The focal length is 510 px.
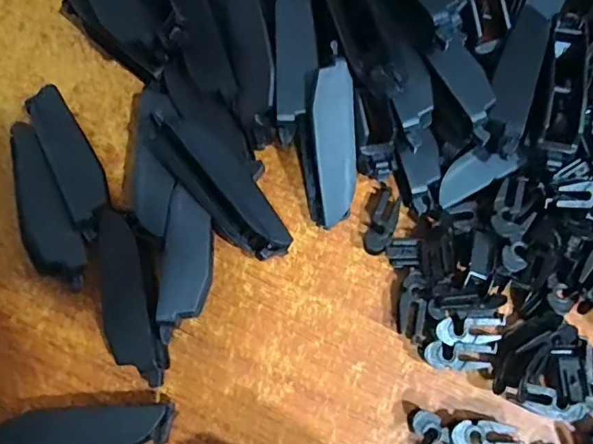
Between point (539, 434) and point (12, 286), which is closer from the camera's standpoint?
point (539, 434)

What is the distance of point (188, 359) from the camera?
21.3 cm

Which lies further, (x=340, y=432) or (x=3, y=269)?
(x=3, y=269)

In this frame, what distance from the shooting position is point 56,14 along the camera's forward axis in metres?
0.264

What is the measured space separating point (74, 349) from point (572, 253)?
0.205 m

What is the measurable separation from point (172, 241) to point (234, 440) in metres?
0.084

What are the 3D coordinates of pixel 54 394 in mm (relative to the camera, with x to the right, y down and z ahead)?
(-96, 69, 210)

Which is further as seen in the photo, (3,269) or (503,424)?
(3,269)

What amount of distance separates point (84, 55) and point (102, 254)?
0.353 feet

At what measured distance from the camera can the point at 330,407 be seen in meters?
0.206

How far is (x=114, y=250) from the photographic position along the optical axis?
0.699ft

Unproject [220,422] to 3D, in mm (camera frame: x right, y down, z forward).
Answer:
(-30, 80, 205)

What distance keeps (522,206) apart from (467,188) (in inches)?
0.91

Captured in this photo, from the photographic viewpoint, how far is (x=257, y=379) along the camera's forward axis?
0.210 meters

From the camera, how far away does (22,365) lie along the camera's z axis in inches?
8.51

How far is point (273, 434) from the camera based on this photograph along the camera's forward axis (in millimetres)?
204

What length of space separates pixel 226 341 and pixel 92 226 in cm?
7.3

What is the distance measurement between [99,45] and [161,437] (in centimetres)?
18.4

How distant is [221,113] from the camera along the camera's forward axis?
21.4cm

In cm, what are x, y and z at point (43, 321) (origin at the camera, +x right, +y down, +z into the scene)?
(-10.5, 4.2, 22.0)

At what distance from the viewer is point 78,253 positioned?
0.698ft
